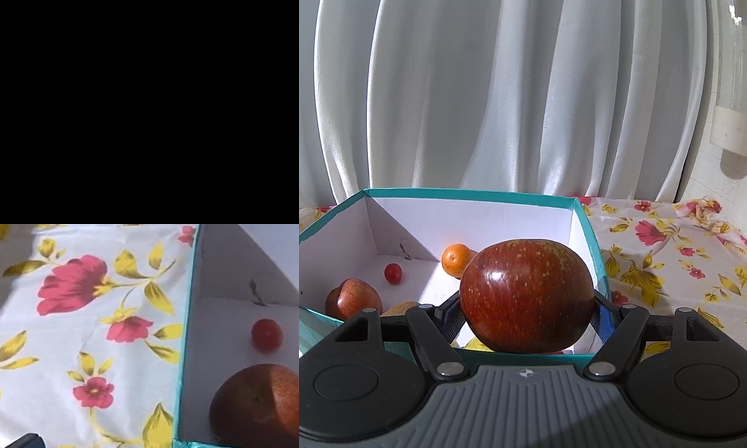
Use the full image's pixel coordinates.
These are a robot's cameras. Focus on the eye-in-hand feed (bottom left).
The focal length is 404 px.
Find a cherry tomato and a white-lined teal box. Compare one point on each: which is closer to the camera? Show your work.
Cherry tomato: pixel (267, 335), depth: about 32.0 cm
White-lined teal box: pixel (188, 329), depth: about 20.3 cm
Depths: 20.3 < 32.0
Answer: white-lined teal box
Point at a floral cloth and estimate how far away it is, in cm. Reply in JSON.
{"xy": [11, 319], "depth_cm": 35.3}
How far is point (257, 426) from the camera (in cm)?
23.4
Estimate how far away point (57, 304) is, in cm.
36.7
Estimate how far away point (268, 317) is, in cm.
35.7
